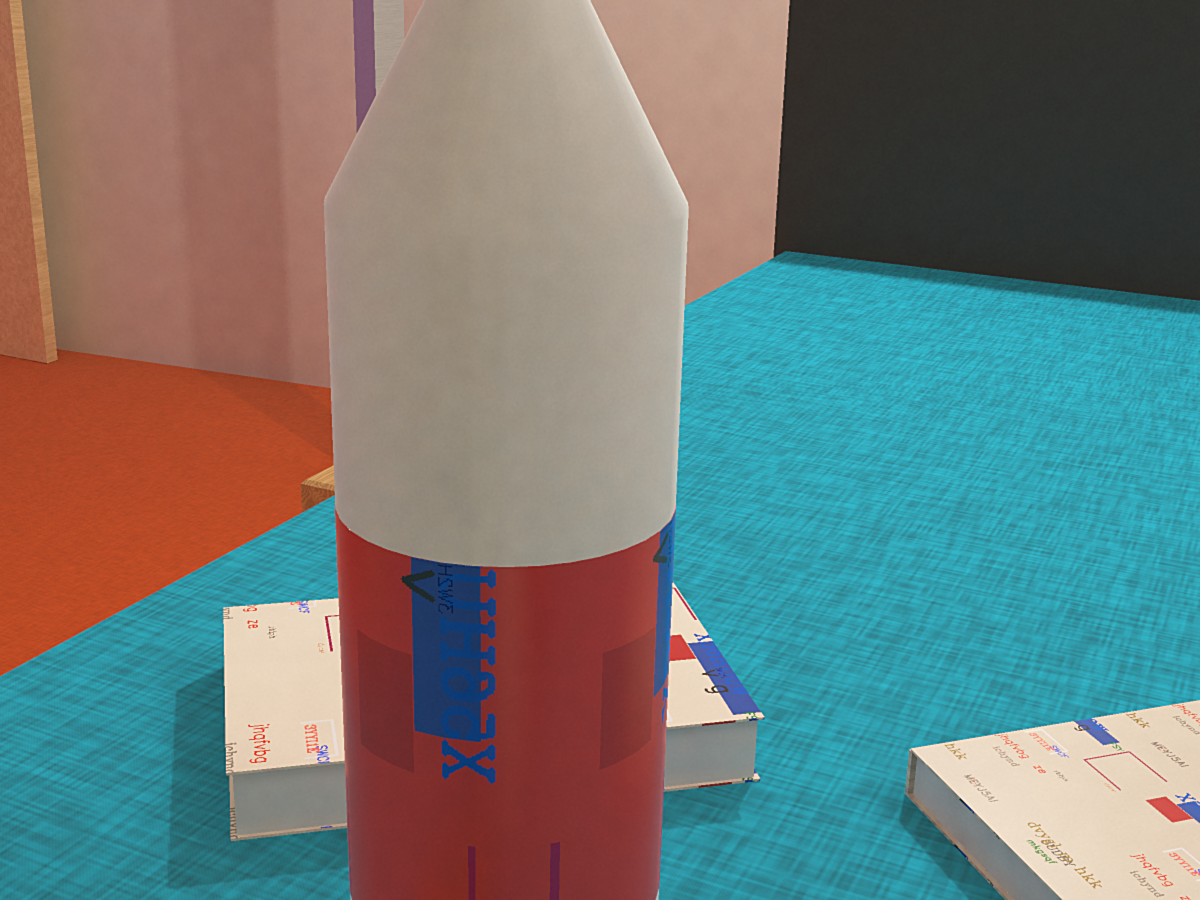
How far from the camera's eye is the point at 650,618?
37.8 cm

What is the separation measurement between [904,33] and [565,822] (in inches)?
42.77

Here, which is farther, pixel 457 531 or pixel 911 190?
pixel 911 190

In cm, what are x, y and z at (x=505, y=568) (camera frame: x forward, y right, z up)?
(35.0, -2.2, -2.8)

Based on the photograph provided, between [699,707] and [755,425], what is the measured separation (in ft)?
1.341

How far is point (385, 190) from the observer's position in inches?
13.13

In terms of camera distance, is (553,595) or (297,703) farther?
(297,703)

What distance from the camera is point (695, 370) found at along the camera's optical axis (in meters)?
1.048

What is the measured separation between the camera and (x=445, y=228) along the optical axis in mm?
325

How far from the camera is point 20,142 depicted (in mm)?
3159

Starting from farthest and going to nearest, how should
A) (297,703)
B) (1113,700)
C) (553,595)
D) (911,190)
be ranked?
(911,190), (1113,700), (297,703), (553,595)

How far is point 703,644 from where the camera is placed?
0.597 metres

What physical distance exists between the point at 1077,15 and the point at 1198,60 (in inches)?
4.11

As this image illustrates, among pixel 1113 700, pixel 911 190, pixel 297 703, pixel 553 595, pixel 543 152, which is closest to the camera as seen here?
pixel 543 152

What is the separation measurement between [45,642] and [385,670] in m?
1.865

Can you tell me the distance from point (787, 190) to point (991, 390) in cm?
45.0

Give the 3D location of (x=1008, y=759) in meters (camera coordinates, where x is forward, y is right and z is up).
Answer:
(0.534, 0.145, -0.110)

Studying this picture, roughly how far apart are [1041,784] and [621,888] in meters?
0.191

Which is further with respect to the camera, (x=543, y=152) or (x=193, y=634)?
(x=193, y=634)

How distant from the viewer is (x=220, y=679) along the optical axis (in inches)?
24.22

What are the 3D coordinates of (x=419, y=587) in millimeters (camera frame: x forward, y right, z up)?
(356, -43, -33)

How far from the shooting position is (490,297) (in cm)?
32.9

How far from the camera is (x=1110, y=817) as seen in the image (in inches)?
19.72
